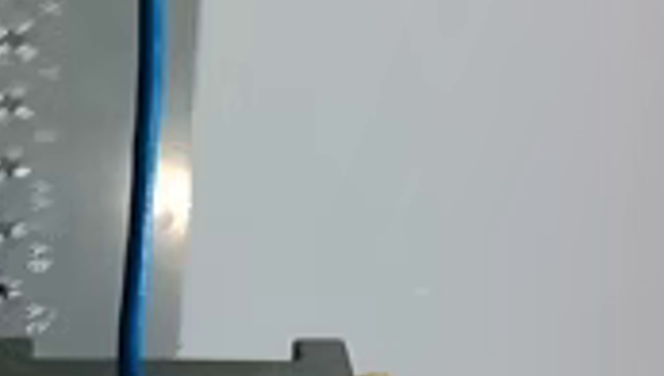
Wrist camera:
1. What distance is the surface at (220, 262) from the camera at? Roughly is fine.
Its depth is about 16 inches.
2. Give me the direct distance from the surface at (658, 70) to the surface at (274, 205). Roughly is fine.
The distance is about 6 inches.
3. In three-dimensional space, how far apart are the surface at (431, 63) and the surface at (631, 120)? Roughly is fine.
Around 3 inches.
